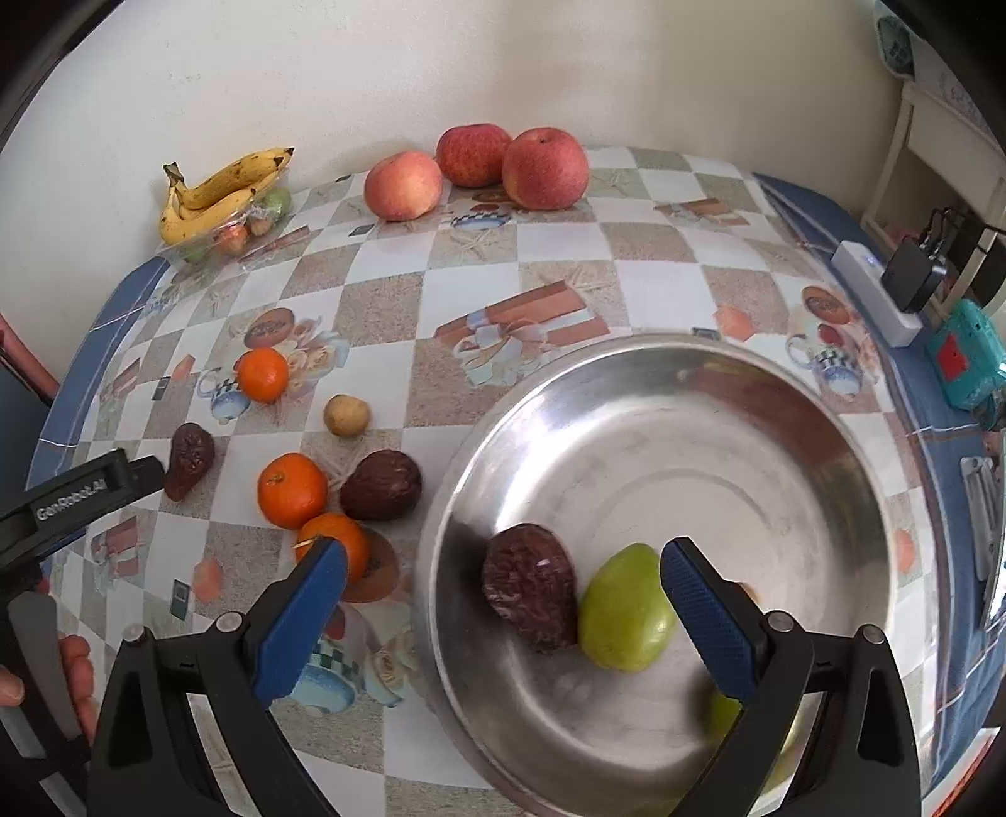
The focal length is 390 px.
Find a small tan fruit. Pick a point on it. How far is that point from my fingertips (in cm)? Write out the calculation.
Where the fingertips would meet: pixel (504, 537), depth: about 12.9 cm
Small tan fruit: pixel (347, 415), depth: about 19.9 cm
Forward = object depth - fingertip depth = 19.9 - 12.9 = 7.0 cm
Right of the fingertips: about -8.5 cm
Down from the fingertips: about -4.5 cm
Straight-line distance = sqrt(forward^2 + right^2 + down^2) = sqrt(7.0^2 + (-8.5)^2 + (-4.5)^2) = 11.9 cm
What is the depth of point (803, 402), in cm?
16.4
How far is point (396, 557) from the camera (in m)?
0.180
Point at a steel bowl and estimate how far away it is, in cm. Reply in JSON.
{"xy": [651, 438], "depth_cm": 19.5}
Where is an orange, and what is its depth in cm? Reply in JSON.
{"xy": [291, 483], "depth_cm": 17.0}
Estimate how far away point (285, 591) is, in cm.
7.5
